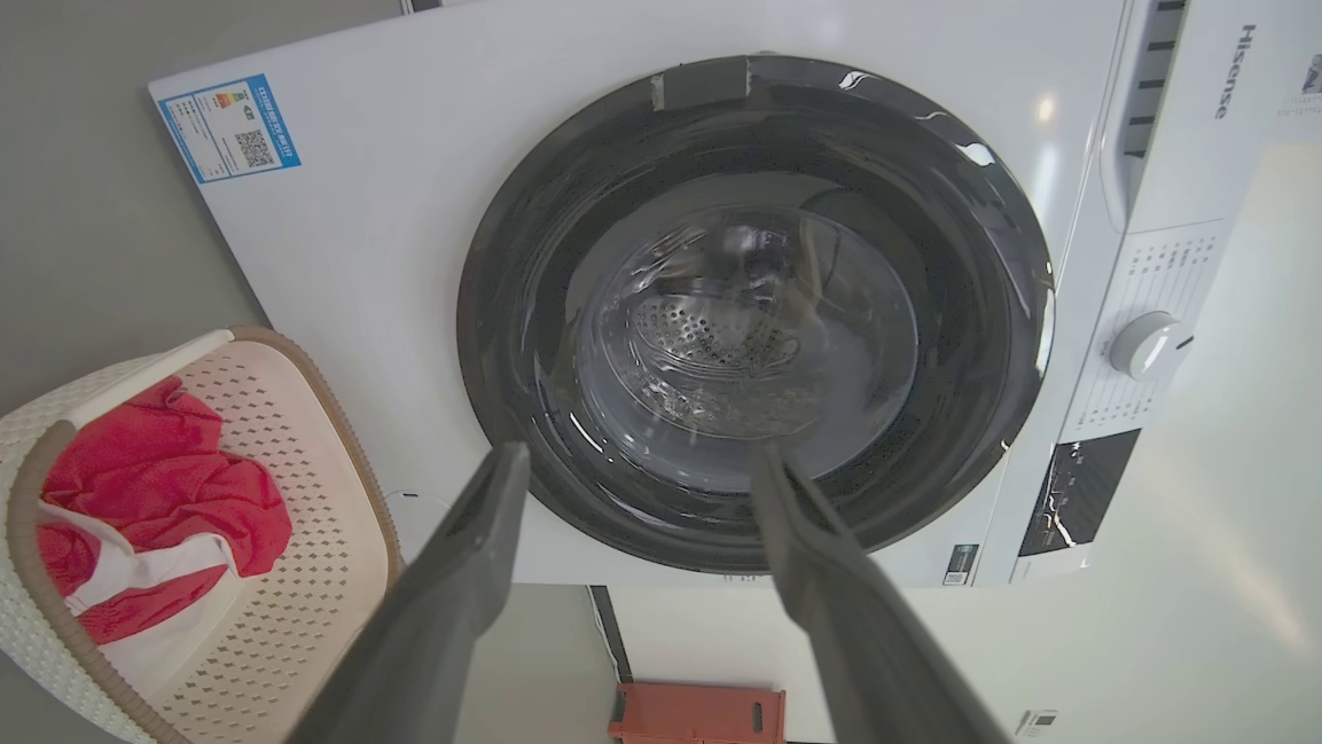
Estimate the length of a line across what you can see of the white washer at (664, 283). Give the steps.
Real size ≈ 80.6 cm
Edges: (251, 283), (1207, 283)
Size in the image = 1207 − 251 = 956 px
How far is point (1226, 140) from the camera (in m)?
0.349
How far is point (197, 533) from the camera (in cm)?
39.1
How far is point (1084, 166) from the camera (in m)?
0.368
